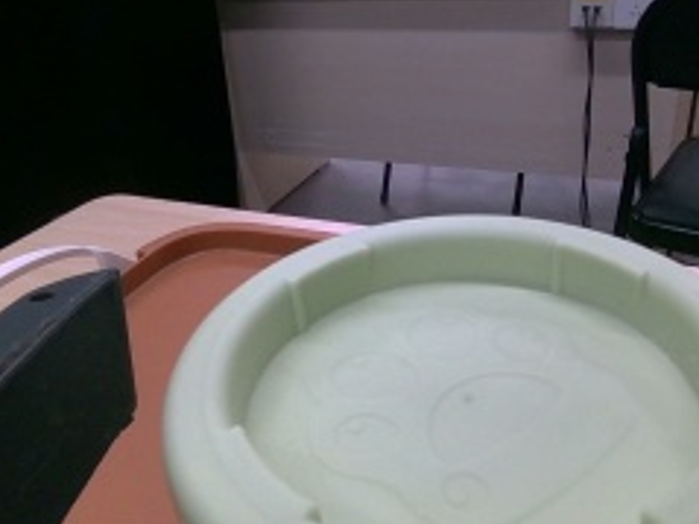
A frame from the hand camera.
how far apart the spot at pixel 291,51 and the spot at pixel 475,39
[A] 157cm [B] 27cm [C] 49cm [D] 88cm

[C] 49cm

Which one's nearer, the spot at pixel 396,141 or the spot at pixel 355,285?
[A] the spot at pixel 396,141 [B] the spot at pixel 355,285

[B] the spot at pixel 355,285

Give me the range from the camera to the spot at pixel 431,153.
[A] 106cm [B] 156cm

[B] 156cm

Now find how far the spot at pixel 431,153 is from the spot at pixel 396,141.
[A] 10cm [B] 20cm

[A] 10cm

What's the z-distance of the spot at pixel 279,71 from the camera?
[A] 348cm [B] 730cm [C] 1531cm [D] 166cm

[D] 166cm

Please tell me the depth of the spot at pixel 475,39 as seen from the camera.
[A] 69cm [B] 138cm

[B] 138cm

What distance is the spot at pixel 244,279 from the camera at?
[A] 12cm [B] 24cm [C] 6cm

[B] 24cm

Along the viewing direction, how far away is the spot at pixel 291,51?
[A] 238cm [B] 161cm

[B] 161cm

